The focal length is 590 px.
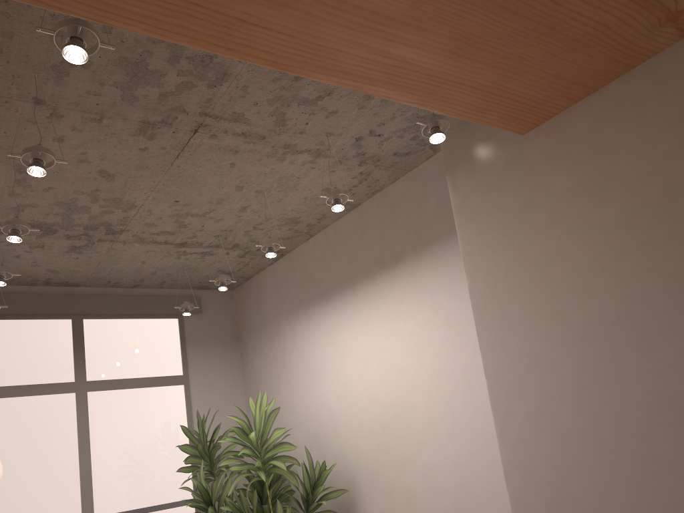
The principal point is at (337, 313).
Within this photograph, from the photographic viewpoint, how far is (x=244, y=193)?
4085 mm

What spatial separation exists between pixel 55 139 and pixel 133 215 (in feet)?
3.61

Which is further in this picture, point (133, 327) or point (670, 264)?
point (133, 327)

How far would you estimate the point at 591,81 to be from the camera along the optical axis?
2130 millimetres

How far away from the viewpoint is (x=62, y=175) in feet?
11.4

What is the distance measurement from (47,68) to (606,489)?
112 inches

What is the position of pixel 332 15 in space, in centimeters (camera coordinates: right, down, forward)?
(-1, -81, 161)

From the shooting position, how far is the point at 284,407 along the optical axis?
5.58m

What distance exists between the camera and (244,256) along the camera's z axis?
5.43m

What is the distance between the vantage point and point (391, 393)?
169 inches

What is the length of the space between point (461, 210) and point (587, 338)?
2.83 ft

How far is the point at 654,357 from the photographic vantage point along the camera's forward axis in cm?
203

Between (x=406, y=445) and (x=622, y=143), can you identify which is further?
(x=406, y=445)

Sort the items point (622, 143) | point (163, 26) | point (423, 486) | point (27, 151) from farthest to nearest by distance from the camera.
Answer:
point (423, 486) > point (27, 151) > point (622, 143) > point (163, 26)

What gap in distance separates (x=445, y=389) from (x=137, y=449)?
3186mm

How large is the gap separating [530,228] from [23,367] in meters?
4.57

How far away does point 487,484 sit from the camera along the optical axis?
3557 mm

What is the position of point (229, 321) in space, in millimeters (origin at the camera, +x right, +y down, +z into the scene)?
(-1177, 85, 6408)

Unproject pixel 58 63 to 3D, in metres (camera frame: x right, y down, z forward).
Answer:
(-1.20, -1.07, 2.53)

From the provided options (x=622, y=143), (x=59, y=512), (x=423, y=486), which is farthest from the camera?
(x=59, y=512)

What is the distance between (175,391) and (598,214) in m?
4.65

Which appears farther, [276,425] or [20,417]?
[276,425]

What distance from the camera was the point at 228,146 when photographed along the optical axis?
3.43 metres
